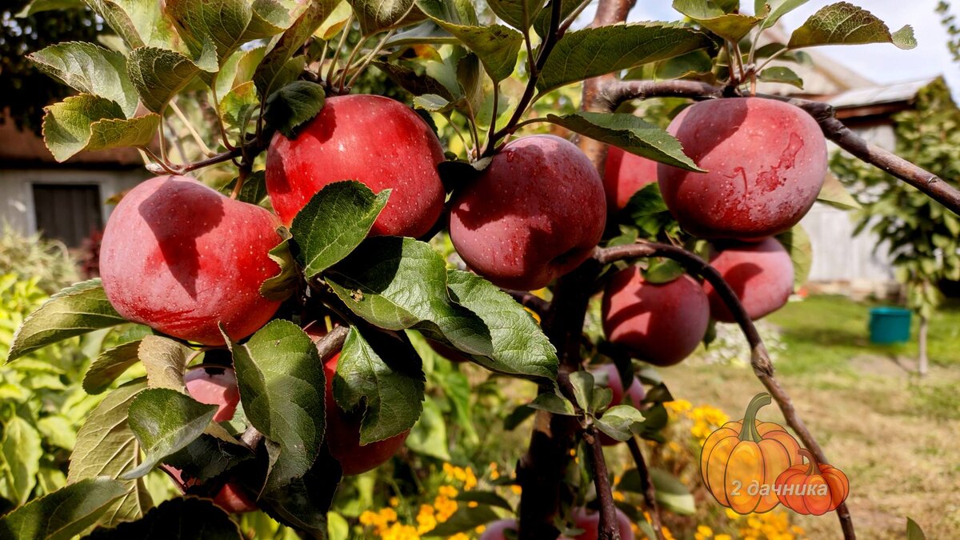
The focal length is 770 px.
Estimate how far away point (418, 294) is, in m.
0.335
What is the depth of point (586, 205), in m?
0.404
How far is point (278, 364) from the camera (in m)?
0.328
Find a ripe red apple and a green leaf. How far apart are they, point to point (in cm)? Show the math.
Ripe red apple: pixel (188, 261), depth ≈ 34.3 cm
Green leaf: pixel (615, 51), depth ≈ 35.4 cm
Gap in the image plane ≈ 21.5 cm
Depth gap = 35.4 − 34.3 = 1.1 cm
Total distance = √(gap in the image plane² + depth gap²) = √(21.5² + 1.1²) = 21.5 cm
